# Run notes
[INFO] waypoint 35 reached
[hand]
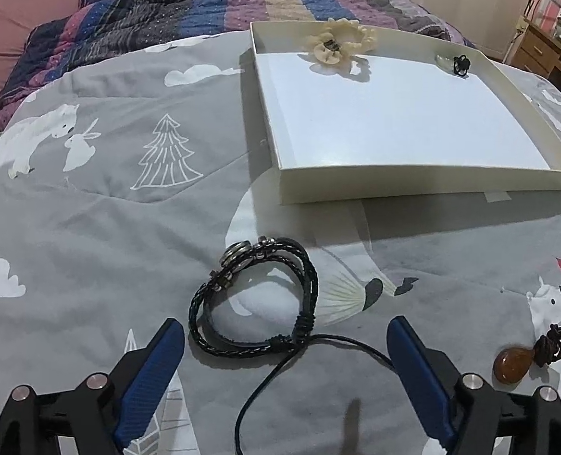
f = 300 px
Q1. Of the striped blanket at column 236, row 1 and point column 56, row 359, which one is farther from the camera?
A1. the striped blanket at column 236, row 1

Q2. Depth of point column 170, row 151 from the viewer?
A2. about 8.2 in

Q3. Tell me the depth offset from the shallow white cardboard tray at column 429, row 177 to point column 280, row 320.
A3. about -1.0 in

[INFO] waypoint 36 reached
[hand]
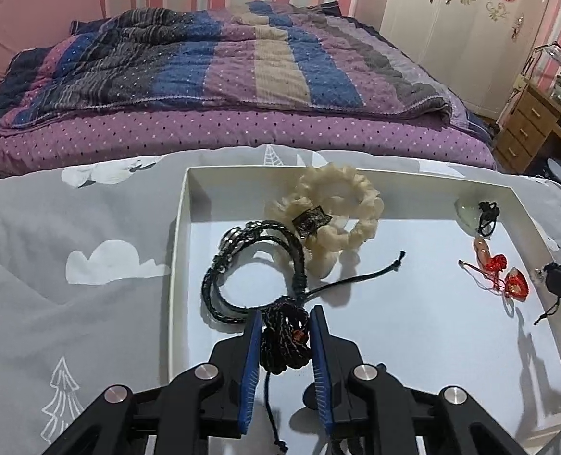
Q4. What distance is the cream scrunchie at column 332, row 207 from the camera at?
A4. about 7.8 in

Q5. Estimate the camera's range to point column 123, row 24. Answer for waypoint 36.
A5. about 43.6 in

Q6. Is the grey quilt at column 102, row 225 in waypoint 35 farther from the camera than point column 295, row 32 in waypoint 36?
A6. no

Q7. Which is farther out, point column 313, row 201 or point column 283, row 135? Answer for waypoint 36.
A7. point column 283, row 135

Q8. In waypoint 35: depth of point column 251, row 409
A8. about 4.9 in

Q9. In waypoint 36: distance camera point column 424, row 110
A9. about 33.9 in

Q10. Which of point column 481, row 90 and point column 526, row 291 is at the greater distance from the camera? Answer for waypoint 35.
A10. point column 481, row 90

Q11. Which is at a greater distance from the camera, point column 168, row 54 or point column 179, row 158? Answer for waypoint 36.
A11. point column 168, row 54

